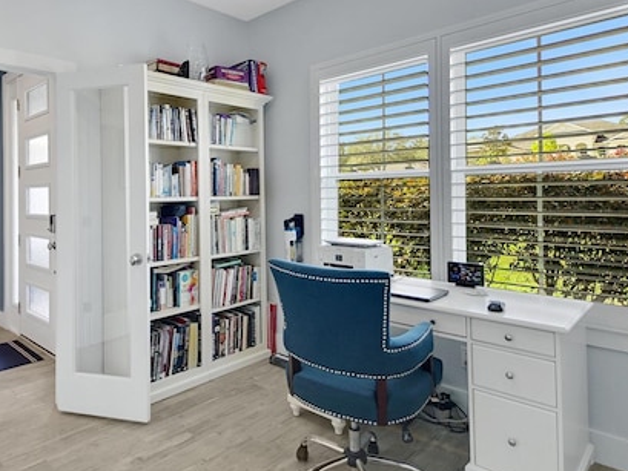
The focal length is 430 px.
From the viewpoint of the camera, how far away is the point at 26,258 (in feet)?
11.8

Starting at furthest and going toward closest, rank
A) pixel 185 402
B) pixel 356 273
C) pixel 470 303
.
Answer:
pixel 185 402 → pixel 470 303 → pixel 356 273

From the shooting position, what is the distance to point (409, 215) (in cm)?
276

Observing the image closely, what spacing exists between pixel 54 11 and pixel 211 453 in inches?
106

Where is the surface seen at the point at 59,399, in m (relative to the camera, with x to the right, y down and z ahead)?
(-1.51, 0.97, 2.49)

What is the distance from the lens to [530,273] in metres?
2.33

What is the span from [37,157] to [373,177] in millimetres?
2789

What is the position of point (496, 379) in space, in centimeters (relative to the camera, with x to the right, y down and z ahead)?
(73, 58, 191)

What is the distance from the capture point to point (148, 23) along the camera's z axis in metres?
2.88

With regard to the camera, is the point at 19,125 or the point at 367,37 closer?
the point at 367,37

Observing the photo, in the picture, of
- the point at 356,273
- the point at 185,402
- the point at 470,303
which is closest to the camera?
the point at 356,273

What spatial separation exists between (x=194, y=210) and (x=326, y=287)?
62.8 inches

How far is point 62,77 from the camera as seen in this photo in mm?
2367

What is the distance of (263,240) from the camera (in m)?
3.36

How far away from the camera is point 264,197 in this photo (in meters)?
3.41

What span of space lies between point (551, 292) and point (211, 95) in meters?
2.34

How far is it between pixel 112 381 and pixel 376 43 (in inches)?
103

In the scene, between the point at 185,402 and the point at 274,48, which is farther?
the point at 274,48

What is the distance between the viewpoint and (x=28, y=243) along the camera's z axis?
142 inches

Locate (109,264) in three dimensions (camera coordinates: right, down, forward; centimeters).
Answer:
(-126, 18, 256)

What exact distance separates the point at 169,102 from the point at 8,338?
2606 mm

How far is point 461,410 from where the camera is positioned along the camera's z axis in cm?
262

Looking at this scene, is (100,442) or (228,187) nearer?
(100,442)
